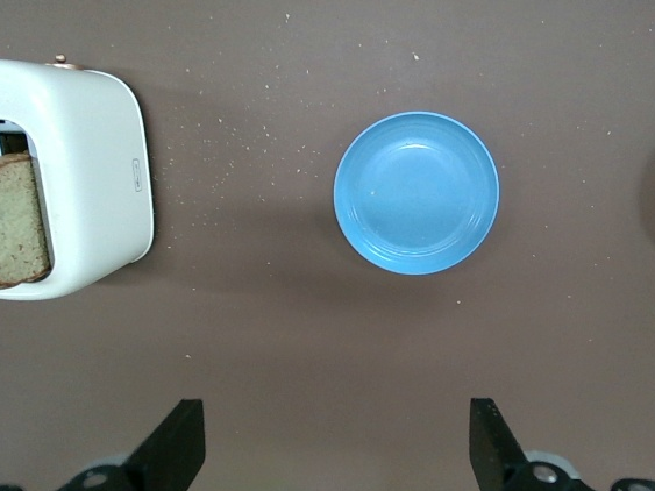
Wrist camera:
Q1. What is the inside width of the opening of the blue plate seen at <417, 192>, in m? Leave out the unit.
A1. 0.186

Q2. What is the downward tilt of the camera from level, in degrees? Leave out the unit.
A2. 73

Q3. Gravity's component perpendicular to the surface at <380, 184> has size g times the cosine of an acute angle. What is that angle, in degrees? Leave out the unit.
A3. 1

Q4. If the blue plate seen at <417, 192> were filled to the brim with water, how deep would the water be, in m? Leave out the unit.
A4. 0.018

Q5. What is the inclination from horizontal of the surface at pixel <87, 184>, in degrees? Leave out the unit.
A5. 85

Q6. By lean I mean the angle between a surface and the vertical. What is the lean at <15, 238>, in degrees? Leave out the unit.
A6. 4

